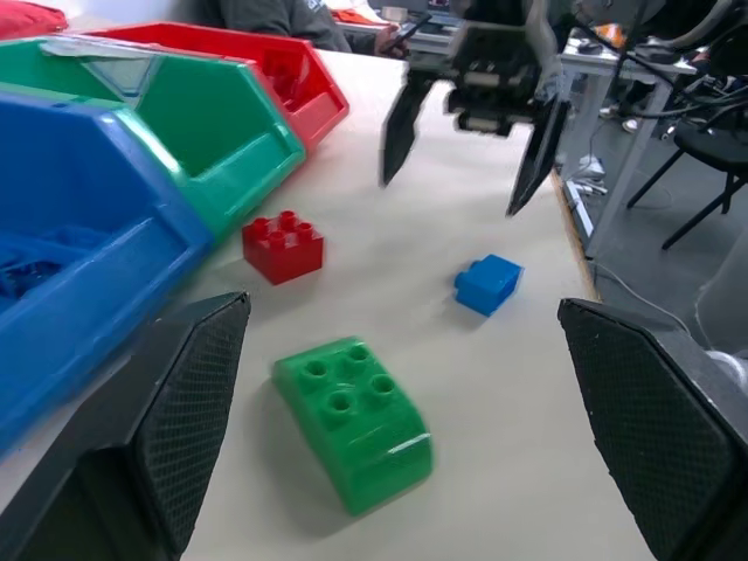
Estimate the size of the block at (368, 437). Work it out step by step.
True size: about 5.6 cm
Endpoints: (317, 347), (400, 492)
Size in pixels = sqrt((400 - 317)^2 + (492 - 347)^2) = 167 px
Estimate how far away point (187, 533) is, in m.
0.068
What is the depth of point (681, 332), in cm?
7.5
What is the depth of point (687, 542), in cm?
6.3
